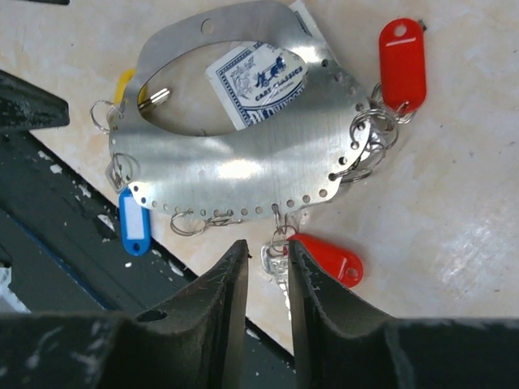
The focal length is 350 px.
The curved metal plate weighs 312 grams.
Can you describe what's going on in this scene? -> A curved, shiny metal plate with holes along its edge lies on a pale, speckled surface, with metal rings and coloured tags around it. A white packet with blue printing shows through the plate's large opening, and dark gripper fingers reach in from the bottom of the view.
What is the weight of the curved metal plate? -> 312 grams
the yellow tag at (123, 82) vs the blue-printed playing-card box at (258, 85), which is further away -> yellow tag
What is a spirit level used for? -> A spirit level is used to check whether a surface is perfectly horizontal or vertical.
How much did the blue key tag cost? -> I can't tell the price of the blue tag from a photo.
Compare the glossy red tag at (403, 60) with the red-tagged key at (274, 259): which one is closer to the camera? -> glossy red tag
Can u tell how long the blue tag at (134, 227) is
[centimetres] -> 4.2
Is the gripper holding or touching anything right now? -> The gripper's fingers are close to the rings and a red tag, but it doesn't clearly have hold of anything.
